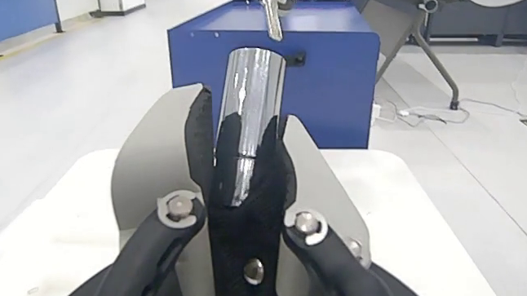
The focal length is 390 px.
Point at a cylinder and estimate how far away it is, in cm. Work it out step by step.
Pixel: (250, 107)
Endpoints: (219, 124), (279, 130)
Apparent size = sqrt((279 - 219)**2 + (130 - 124)**2) = 60 px
True size ~ 1.9 cm
Distance = focal length * true size / apparent size = 390 * 1.9 / 60 = 12.3 cm
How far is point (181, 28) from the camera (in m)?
0.770
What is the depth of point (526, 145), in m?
2.115
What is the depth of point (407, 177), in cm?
64.7
